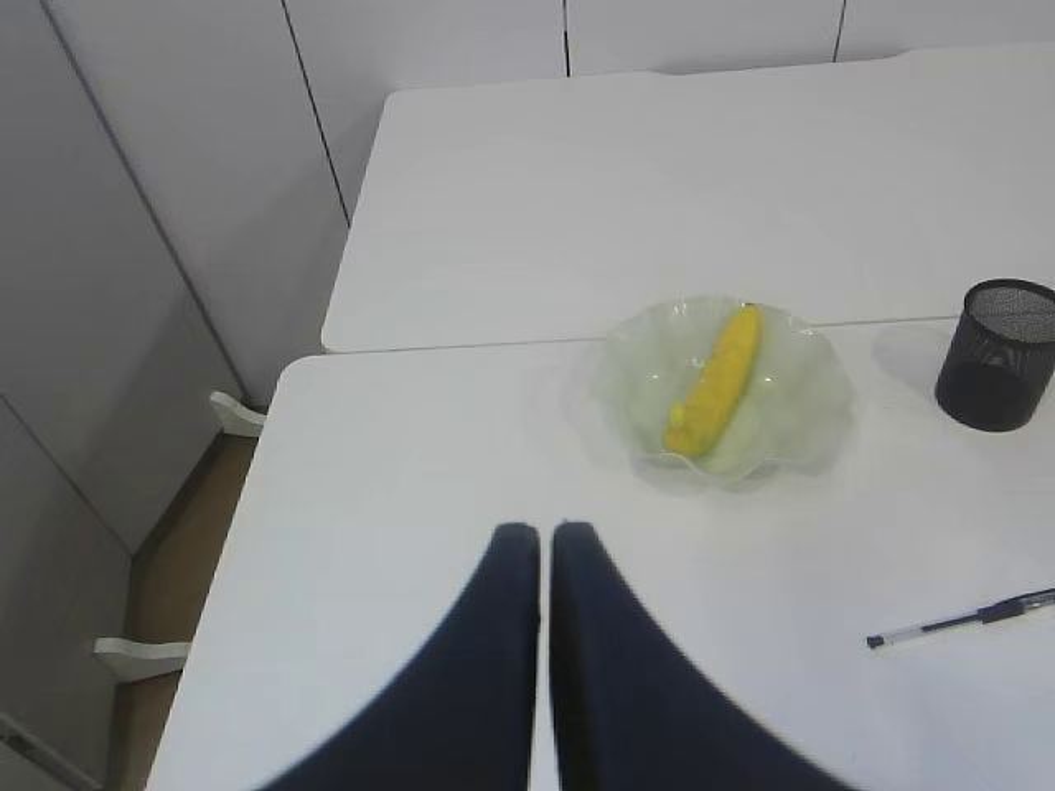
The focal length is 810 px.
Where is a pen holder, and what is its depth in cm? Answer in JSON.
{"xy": [996, 355], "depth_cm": 64.8}
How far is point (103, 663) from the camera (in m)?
1.332
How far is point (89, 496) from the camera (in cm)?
133.8
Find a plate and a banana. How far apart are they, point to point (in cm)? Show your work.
Plate: at (808, 396), depth ≈ 72.1 cm
Banana: at (717, 378), depth ≈ 70.5 cm
Difference in the image plane ≈ 8.5 cm
Depth difference = 72.1 − 70.5 = 1.6 cm
Total distance = √(difference in the image plane² + depth difference²) = √(8.5² + 1.6²) = 8.6 cm
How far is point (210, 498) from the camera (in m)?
1.623
